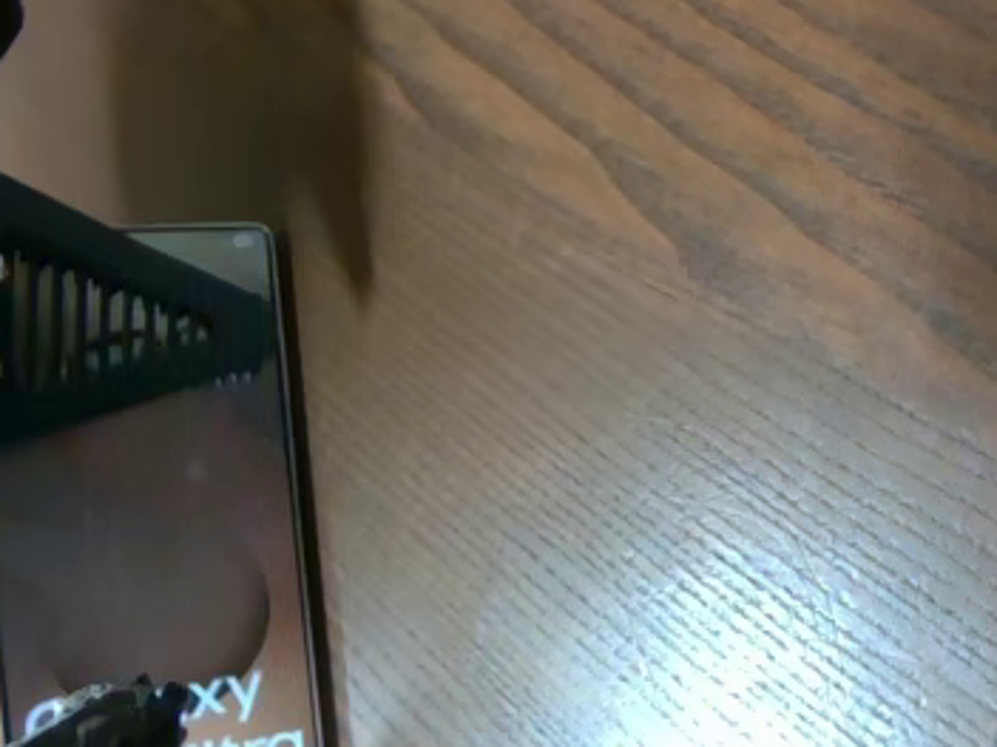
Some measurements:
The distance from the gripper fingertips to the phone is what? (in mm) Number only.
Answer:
197
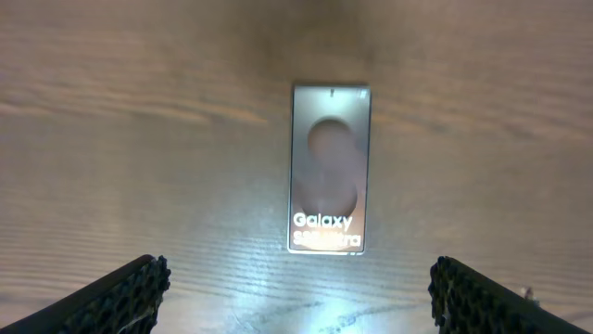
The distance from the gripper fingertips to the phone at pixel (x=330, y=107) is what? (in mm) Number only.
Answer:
226
